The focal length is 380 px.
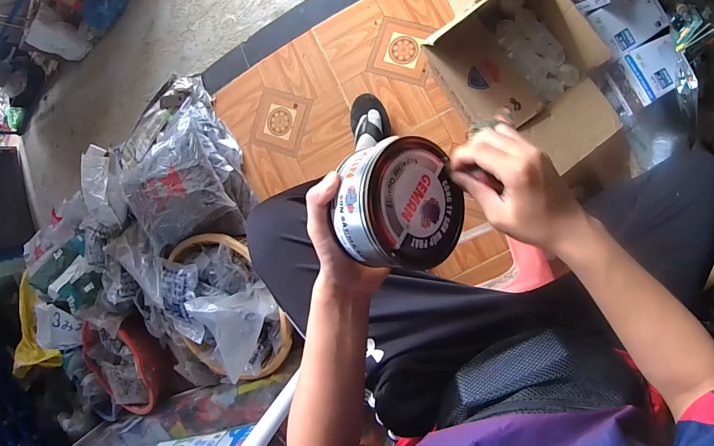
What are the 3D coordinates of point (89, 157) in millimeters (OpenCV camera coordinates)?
(-774, -149, 868)

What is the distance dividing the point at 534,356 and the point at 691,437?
0.20m

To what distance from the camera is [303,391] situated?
0.36 metres

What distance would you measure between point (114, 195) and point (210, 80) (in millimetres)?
461

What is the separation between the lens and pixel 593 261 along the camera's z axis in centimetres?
26.8

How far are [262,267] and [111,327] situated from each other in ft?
3.28

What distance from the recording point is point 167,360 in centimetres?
124.2

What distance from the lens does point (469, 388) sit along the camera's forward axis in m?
0.37

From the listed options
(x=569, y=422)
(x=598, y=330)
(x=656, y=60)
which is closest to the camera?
(x=569, y=422)

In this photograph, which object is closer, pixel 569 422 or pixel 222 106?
pixel 569 422

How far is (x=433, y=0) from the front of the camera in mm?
872

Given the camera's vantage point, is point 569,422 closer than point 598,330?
Yes

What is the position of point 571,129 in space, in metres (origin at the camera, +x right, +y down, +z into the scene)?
(0.399, -0.172, 0.614)

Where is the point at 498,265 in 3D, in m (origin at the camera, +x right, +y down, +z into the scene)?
(0.348, 0.112, 0.901)

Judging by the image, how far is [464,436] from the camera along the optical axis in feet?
1.01

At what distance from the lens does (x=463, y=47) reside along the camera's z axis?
0.65 meters

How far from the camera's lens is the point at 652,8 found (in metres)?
0.47

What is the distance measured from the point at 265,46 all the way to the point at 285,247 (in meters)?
0.78

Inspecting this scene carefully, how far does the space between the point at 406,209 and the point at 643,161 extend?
0.63 meters

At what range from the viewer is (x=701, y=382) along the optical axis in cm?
21.7

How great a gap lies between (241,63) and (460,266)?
2.835ft

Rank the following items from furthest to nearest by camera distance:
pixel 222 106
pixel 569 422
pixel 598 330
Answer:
pixel 222 106 → pixel 598 330 → pixel 569 422
